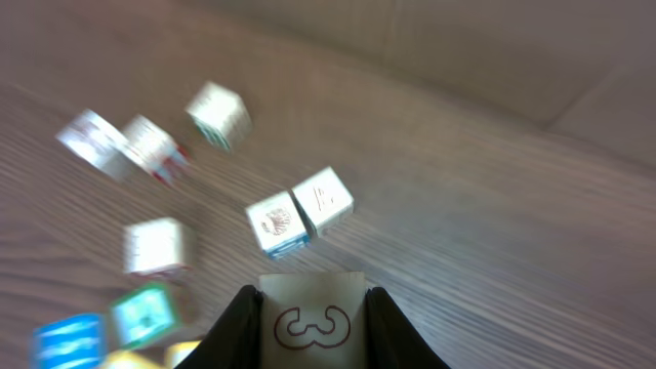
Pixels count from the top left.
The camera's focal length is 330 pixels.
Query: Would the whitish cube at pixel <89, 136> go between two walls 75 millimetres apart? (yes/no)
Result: Yes.
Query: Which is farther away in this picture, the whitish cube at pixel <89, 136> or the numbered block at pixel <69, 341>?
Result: The whitish cube.
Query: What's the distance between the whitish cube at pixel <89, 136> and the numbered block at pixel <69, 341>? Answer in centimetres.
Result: 13.9 centimetres.
